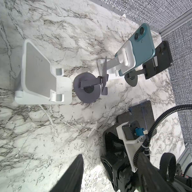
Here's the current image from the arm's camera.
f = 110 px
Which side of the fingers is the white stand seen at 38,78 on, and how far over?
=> 10.1 centimeters to the left.
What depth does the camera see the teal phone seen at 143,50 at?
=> It's roughly 24.3 centimeters from the lens.
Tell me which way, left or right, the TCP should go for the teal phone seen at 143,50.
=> Right, as far as I can tell.
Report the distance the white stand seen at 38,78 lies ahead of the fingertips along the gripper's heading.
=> Something like 9.0 centimeters.
